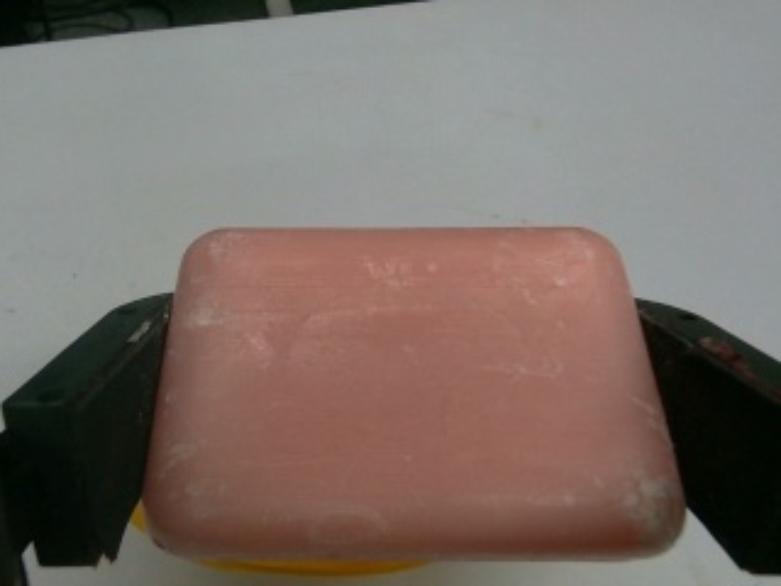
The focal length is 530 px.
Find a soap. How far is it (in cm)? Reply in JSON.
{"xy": [411, 411], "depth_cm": 7.2}
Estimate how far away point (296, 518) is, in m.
0.07
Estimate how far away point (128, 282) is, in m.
0.22
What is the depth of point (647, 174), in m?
0.27
